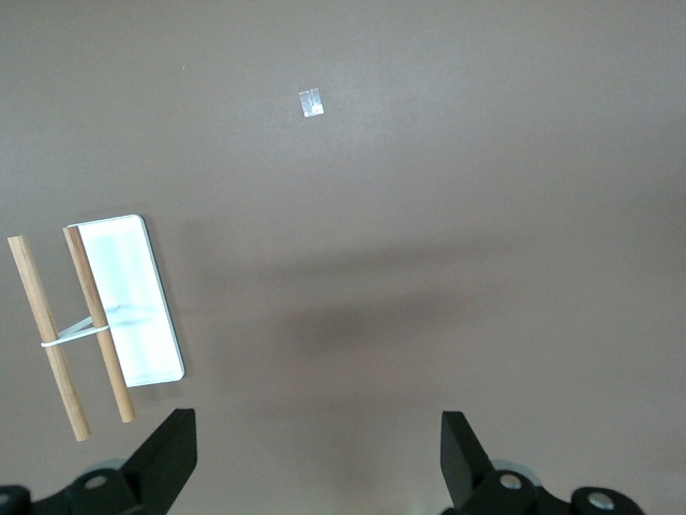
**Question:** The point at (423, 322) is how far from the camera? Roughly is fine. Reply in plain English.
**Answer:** That's 22 inches.

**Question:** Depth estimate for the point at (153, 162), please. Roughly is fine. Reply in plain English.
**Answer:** That's 21 inches.

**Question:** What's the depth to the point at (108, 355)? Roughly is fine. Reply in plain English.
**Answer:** The point at (108, 355) sits about 19 inches away.

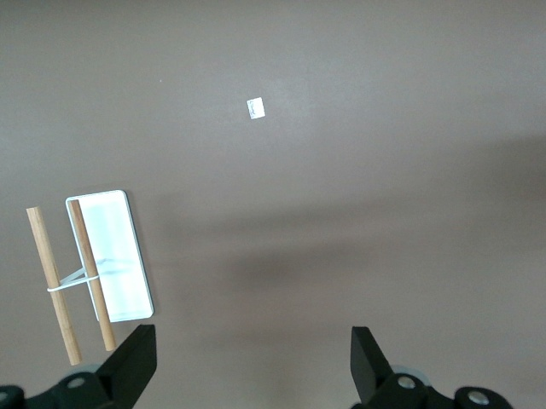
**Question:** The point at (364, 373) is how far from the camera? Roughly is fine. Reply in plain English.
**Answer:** That's 5 inches.

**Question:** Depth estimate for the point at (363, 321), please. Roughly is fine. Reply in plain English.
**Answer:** That's 24 inches.

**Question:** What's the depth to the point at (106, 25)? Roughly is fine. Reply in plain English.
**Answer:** The point at (106, 25) sits about 21 inches away.

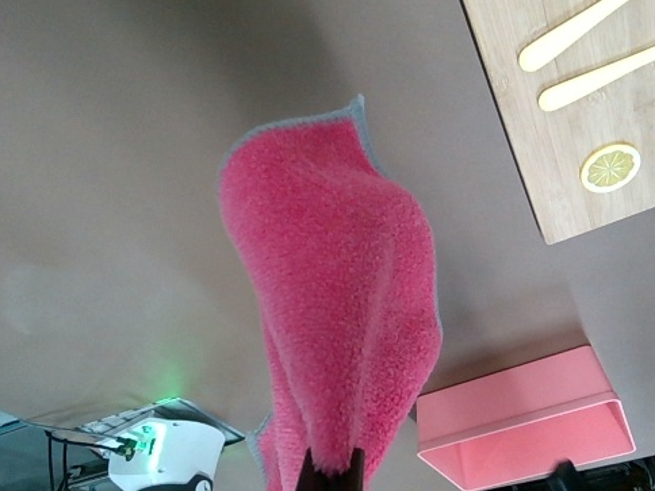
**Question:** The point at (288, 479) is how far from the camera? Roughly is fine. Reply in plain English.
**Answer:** That's 6 inches.

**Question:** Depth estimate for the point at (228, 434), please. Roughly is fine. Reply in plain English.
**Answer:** That's 39 inches.

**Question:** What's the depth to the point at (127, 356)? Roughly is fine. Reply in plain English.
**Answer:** The point at (127, 356) sits about 30 inches away.

